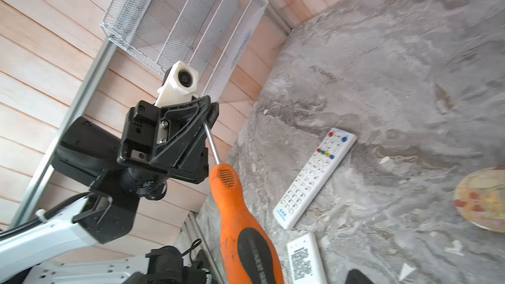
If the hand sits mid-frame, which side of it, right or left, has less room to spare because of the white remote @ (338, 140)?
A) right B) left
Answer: A
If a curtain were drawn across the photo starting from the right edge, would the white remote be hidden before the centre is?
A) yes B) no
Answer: A
